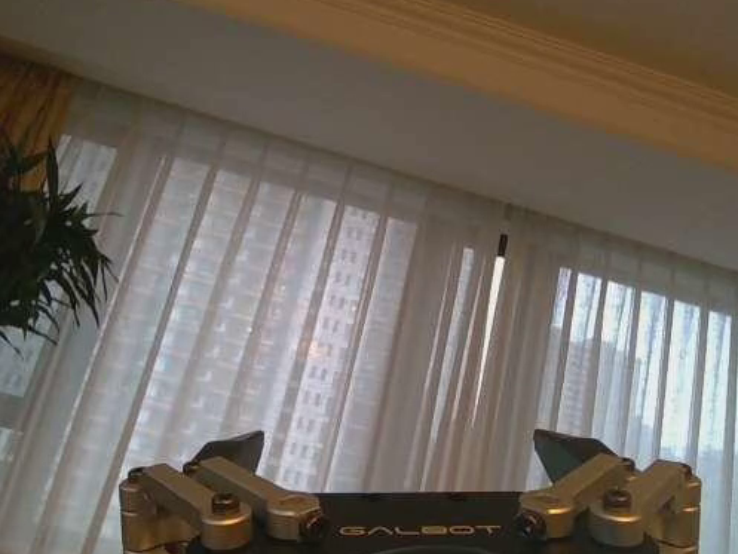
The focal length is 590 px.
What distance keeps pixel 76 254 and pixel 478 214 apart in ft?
5.46

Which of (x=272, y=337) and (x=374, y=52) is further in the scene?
(x=272, y=337)

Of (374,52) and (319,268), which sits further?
(319,268)

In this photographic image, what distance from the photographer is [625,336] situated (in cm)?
262.9

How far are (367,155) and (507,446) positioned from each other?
1333 mm

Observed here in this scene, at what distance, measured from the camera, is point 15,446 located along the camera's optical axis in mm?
2105

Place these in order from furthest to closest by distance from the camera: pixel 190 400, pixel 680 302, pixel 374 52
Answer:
pixel 680 302 → pixel 190 400 → pixel 374 52

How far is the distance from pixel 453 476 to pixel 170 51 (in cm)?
189.4

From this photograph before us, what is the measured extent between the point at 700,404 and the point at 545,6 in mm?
1879

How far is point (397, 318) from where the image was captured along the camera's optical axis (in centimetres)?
246.5

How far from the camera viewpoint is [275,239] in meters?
2.47

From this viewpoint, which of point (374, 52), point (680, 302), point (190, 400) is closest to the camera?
point (374, 52)

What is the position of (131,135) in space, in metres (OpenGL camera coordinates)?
(-1.006, 0.596, -2.491)

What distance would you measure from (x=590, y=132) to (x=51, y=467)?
2.20 metres

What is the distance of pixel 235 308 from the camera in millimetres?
2360

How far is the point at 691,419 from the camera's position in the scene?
2551 mm

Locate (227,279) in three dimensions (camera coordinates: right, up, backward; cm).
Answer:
(-57.7, -1.3, -238.7)

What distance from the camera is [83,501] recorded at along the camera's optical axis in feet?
6.81

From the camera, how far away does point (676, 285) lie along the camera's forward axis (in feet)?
8.95

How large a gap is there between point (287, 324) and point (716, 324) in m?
1.99

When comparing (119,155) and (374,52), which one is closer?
(374,52)

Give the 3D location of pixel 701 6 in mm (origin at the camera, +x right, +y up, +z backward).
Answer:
(885, 719, -1576)

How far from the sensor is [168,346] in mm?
2276
